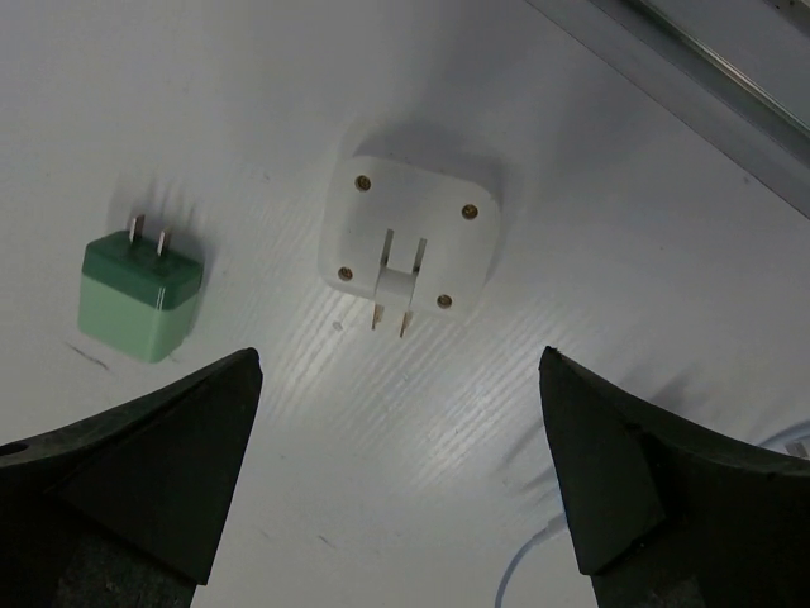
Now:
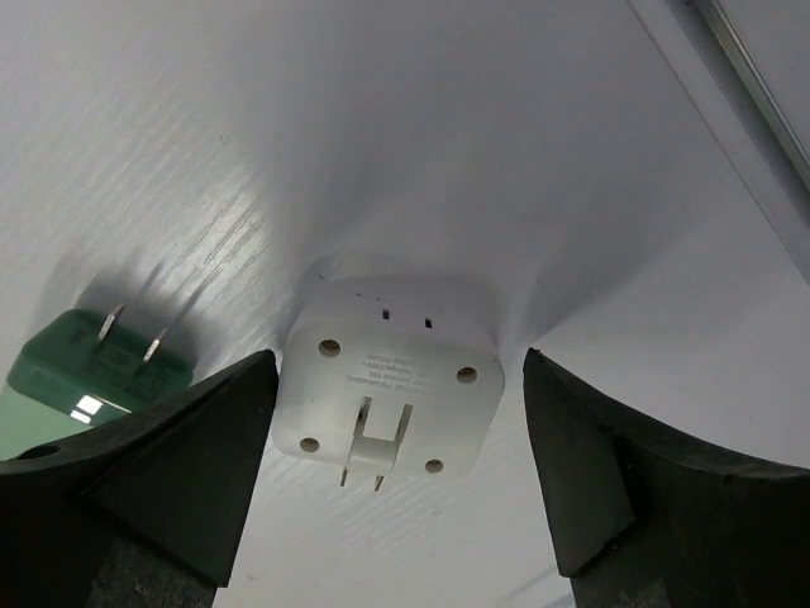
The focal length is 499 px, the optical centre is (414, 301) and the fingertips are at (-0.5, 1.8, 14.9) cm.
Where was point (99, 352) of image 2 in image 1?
[134, 250]
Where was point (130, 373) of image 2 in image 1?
[153, 262]
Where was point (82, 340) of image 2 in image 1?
[125, 244]
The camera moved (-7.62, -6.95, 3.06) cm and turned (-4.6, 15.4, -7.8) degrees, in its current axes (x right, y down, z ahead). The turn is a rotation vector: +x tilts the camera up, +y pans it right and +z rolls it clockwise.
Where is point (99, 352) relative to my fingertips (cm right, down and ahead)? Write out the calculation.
In image 1: (134, 250)
Lens distortion: small
With the camera's turn undone = (134, 250) rotated by (4.6, -15.4, 7.8) degrees = (-71, 135)
Parallax in y = 135 - 352 = -217 px
Pixels from centre = 135 - 301 = -166 px
Depth = (focal length * move down - pixels from centre * move ahead) / parallax = (499 * (-6.95) - (-166) * 3.06) / (-217) = (-3468.05 - (-507.96)) / (-217) = -2960.09 / (-217) = 13.6 cm
Right of the camera = (x - centre x) * depth / focal length = (99 - 414) * 13.6 / 499 = -8.6 cm
Down from the camera = (y - centre y) * depth / focal length = (352 - 301) * 13.6 / 499 = 1.4 cm
Offset = (right, down, depth) - fingertips = (-8.6, 1.4, 13.6) - (-0.5, 1.8, 14.9) = (-8.1, -0.4, -1.3) cm
Between the fingers? no
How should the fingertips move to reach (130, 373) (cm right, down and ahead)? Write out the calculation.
In image 1: (153, 262)
Lens distortion: small
With the camera's turn undone = (153, 262) rotated by (4.6, -15.4, 7.8) degrees = (-43, 155)
Parallax in y = 155 - 373 = -218 px
Pixels from centre = 155 - 301 = -146 px
Depth = (focal length * move down - pixels from centre * move ahead) / parallax = (499 * (-6.95) - (-146) * 3.06) / (-218) = (-3468.05 - (-446.76)) / (-218) = -3021.29 / (-218) = 13.9 cm
Right of the camera = (x - centre x) * depth / focal length = (130 - 414) * 13.9 / 499 = -7.9 cm
Down from the camera = (y - centre y) * depth / focal length = (373 - 301) * 13.9 / 499 = 2.0 cm
Offset = (right, down, depth) - fingertips = (-7.9, 2.0, 13.9) - (-0.5, 1.8, 14.9) = (-7.4, 0.2, -1.0) cm
Between the fingers? no
